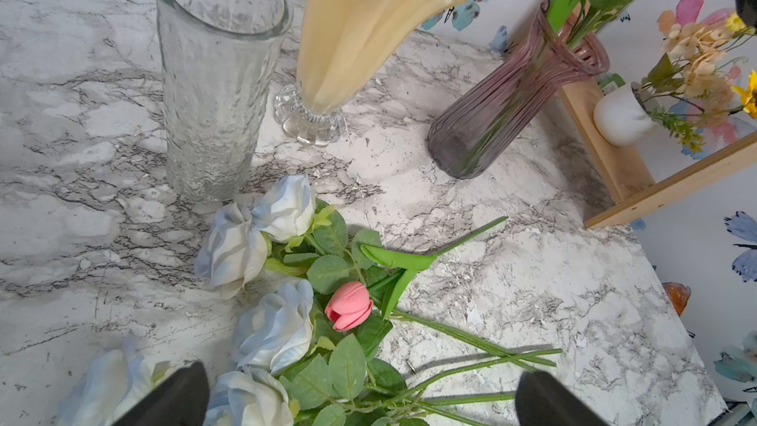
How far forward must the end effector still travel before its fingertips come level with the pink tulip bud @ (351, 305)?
14.9 cm.
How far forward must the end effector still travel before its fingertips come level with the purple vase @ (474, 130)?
34.1 cm.
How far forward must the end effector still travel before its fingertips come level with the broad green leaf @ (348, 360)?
12.0 cm.
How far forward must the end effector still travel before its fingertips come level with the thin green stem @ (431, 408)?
14.1 cm.
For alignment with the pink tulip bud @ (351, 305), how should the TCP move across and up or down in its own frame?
0.8 cm to the left, 11.5 cm down.
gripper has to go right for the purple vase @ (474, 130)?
Yes.
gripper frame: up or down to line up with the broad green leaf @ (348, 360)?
Down.
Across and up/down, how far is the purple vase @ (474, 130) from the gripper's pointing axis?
14.0 cm to the right, 3.2 cm down.
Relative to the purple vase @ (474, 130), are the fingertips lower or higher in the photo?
Lower.
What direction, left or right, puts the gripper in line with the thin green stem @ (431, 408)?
Right.
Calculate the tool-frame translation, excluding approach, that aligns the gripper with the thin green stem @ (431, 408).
6.8 cm to the right, 23.2 cm down.
